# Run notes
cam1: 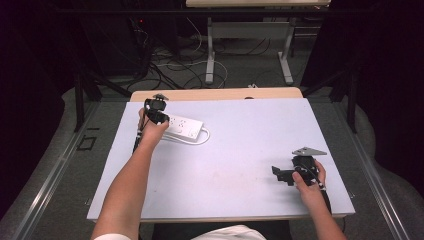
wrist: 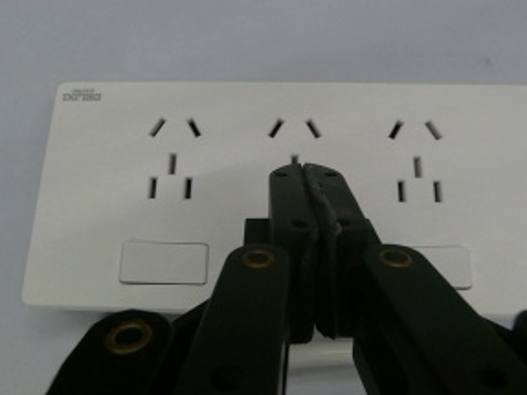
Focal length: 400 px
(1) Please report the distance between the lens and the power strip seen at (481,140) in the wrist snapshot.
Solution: about 14.2 cm
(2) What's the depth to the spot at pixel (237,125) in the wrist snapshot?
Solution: about 14.8 cm
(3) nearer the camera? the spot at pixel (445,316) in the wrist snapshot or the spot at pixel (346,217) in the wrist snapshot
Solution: the spot at pixel (445,316) in the wrist snapshot
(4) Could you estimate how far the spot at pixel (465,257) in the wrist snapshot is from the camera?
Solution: about 13.1 cm
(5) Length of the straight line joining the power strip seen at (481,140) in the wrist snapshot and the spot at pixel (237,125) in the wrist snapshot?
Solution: about 8.9 cm
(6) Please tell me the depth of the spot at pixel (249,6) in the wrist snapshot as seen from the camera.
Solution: about 19.0 cm
